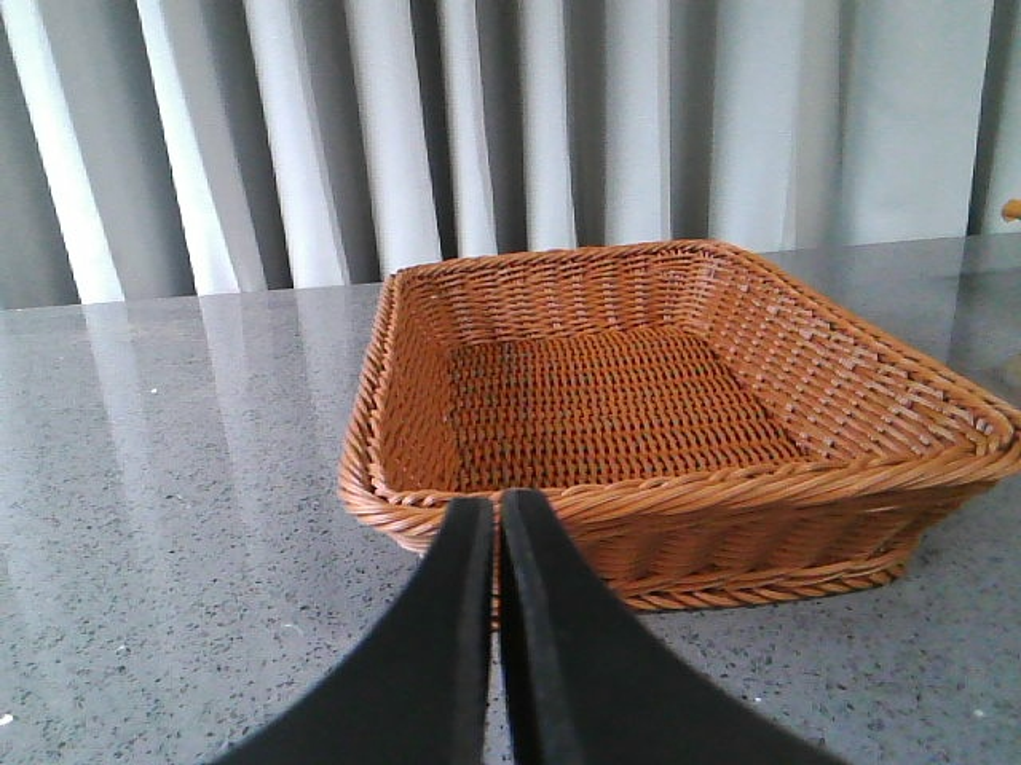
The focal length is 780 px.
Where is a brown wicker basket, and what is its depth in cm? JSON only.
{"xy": [736, 445], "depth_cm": 38.0}
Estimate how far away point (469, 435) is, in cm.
40.7
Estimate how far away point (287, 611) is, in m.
0.301
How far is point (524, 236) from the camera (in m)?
0.779
